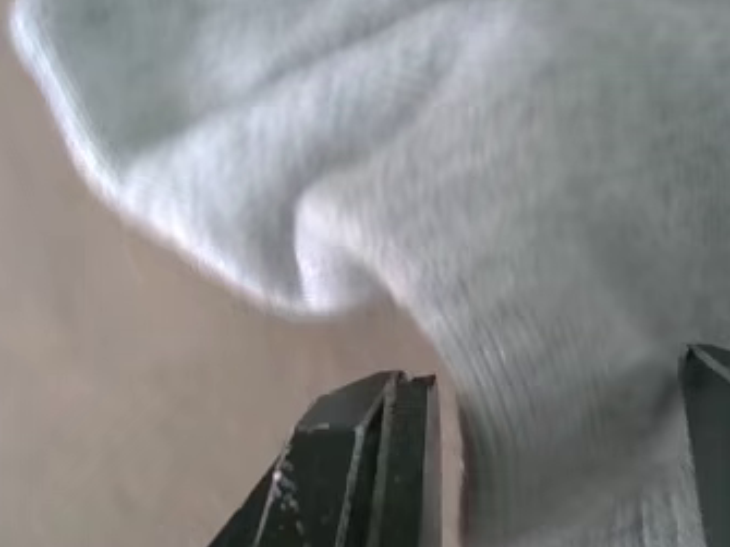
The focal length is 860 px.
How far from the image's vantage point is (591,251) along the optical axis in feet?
0.320

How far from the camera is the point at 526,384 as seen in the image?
93 millimetres

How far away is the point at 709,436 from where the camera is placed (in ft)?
0.271

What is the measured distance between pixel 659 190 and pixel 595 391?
0.028 meters

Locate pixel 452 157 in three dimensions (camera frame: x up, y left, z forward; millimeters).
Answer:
(14, -11, 106)

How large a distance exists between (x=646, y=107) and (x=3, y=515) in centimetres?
9.4

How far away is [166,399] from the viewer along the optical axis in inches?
4.39

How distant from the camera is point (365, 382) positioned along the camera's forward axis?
90mm

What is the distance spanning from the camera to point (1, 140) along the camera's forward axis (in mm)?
117

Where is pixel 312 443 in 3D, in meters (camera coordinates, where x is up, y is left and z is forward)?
(-0.015, 0.004, 0.075)

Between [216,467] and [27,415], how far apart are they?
2.4cm

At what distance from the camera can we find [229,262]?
114 mm

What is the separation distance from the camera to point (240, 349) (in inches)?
4.39

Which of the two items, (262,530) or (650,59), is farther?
(650,59)

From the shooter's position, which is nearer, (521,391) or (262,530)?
(262,530)

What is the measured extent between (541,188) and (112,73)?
63 mm

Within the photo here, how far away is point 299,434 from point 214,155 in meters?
0.052

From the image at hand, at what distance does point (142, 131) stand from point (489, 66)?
4.8cm

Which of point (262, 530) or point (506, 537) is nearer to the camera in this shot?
point (262, 530)

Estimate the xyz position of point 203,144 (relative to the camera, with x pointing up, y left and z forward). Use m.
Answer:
(0.017, 0.021, 0.120)

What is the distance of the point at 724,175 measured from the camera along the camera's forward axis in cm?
10.9
